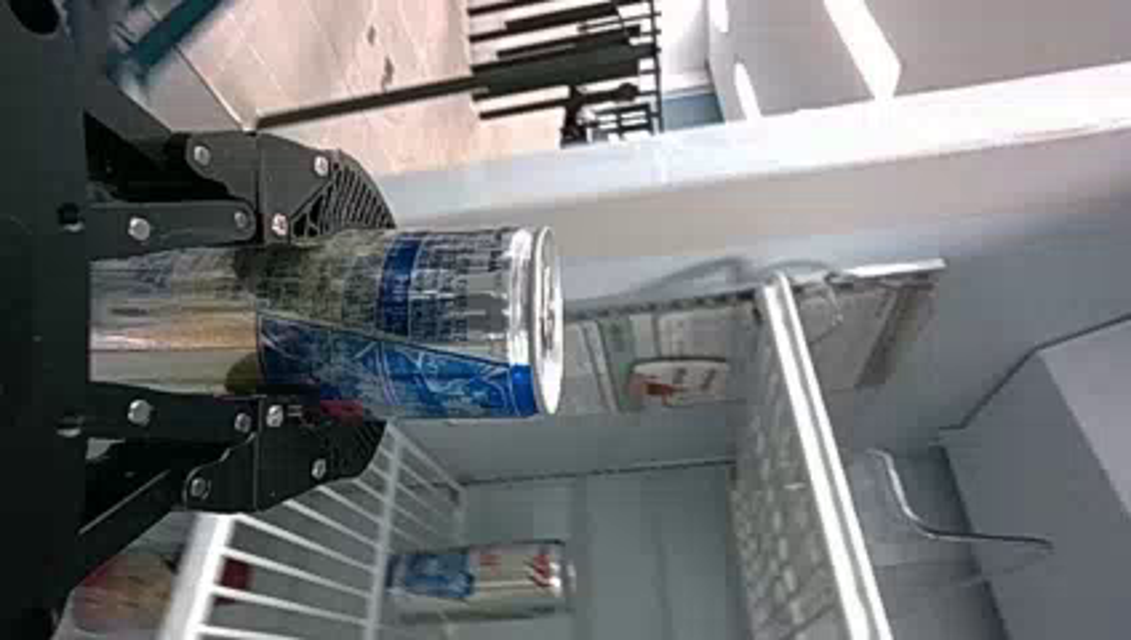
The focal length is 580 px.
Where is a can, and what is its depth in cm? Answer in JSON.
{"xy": [492, 580], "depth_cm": 40.6}
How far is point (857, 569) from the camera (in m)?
0.213
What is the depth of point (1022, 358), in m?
0.411
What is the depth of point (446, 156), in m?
2.287
